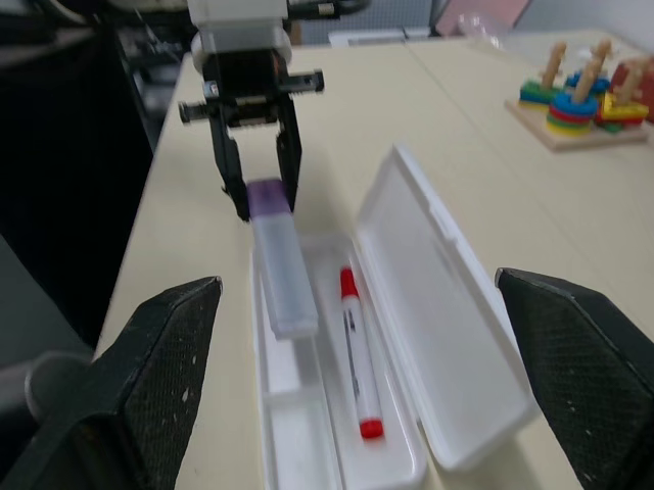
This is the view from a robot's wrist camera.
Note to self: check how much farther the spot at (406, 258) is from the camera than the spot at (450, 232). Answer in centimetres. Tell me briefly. Around 5.6cm deeper.
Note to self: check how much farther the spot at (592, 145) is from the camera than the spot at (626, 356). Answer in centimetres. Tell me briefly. Around 41.0cm deeper.
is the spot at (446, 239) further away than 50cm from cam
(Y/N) N.
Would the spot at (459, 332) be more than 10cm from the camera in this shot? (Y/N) Y.
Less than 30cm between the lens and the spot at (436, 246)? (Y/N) Y.
